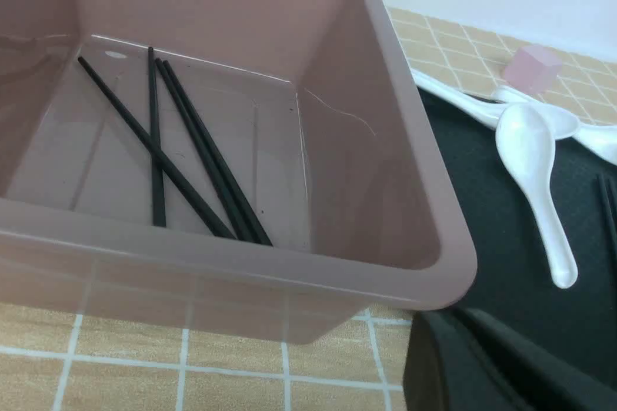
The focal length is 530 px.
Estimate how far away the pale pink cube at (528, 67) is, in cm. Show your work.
Actual size ≈ 4.7 cm
Opposite edges: (513, 56), (551, 83)
Size in pixels = √((551 − 513)² + (83 − 56)²) = 47 px
Distance = focal length × actual size / size in pixels = 530 × 4.7 / 47 = 53.0 cm
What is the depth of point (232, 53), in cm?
40.5
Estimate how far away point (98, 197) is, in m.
0.288
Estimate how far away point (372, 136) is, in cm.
28.0
